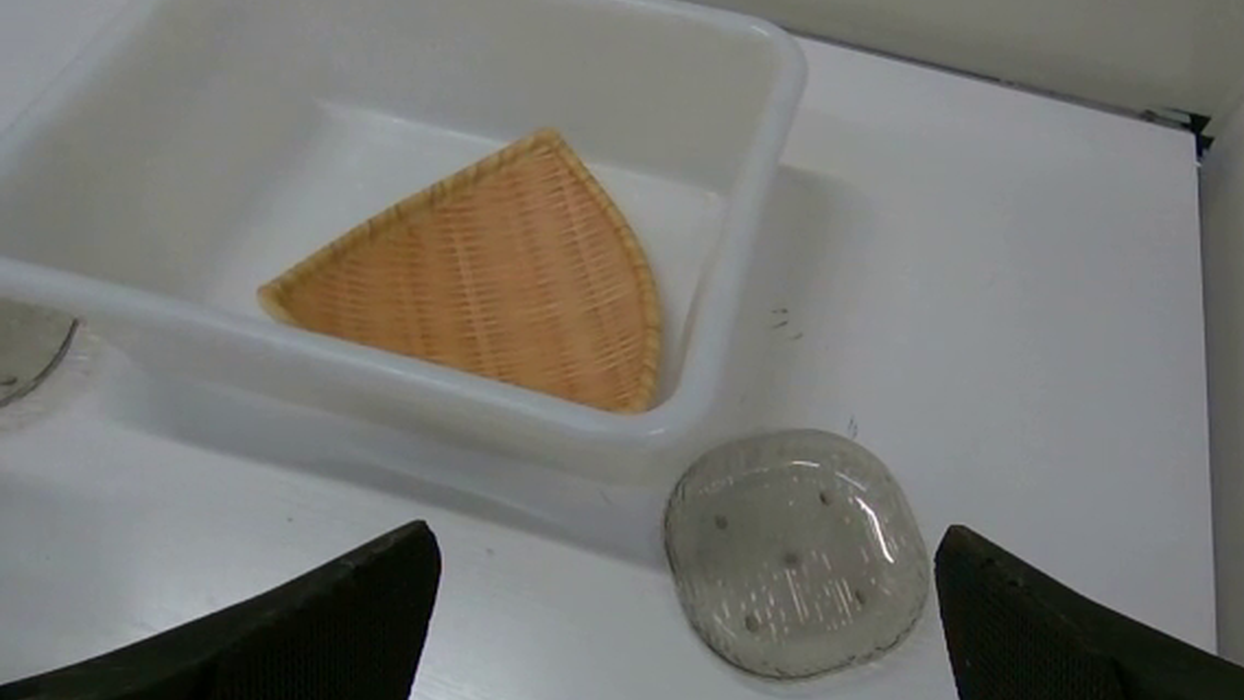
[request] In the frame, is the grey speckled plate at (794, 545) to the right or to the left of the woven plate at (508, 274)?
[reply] right
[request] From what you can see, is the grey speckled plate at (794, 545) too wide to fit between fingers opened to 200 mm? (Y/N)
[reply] N
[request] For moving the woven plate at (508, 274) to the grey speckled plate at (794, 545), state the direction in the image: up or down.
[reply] down
